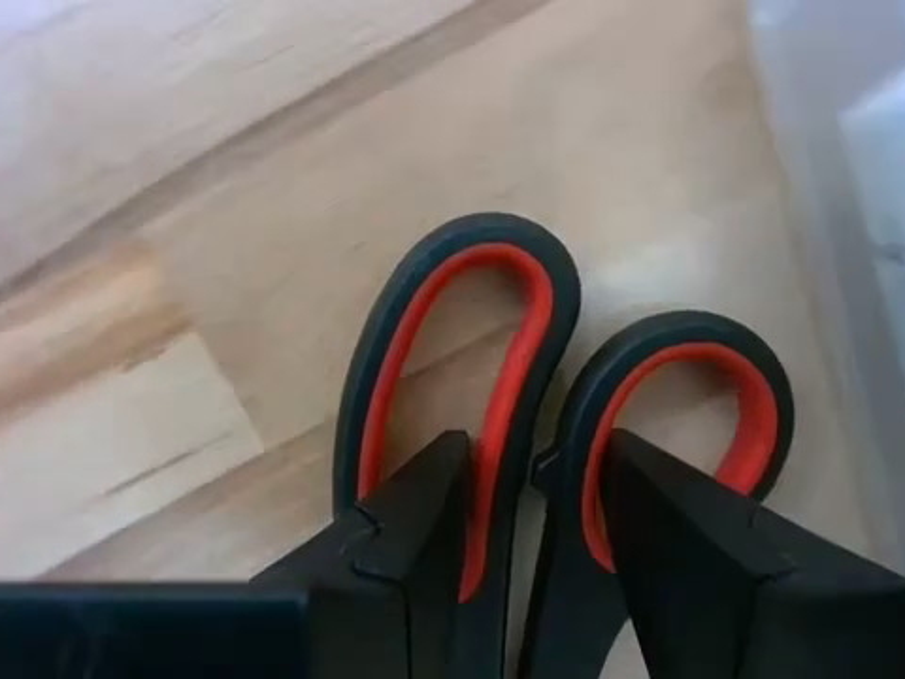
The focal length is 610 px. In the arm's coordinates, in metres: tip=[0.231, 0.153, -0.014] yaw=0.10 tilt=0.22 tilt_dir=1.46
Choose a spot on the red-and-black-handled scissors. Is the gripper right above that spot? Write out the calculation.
Red-and-black-handled scissors: pixel (577, 610)
Spot straight below the gripper: (536, 452)
Error right in the image ≈ 0.006 m
Error up in the image ≈ -0.027 m
Image right, in the arm's axes = (cos(yaw), sin(yaw)) = (cos(0.10), sin(0.10)) = (0.995, 0.100)
Image up, in the arm's axes = (-sin(yaw), cos(yaw)) = (-0.100, 0.995)
Move = error right × image right + error up × image up = 0.006 × (0.995, 0.100) + (-0.027) × (-0.100, 0.995) = (0.009, -0.026) m
Target = tip + move = (0.231, 0.153) + (0.009, -0.026) = (0.240, 0.127) m
Length of the move = √(0.009² + (-0.026)²) = 0.028 m
Lined up (within 0.02 m)? 0.028 ≥ 0.02, so no
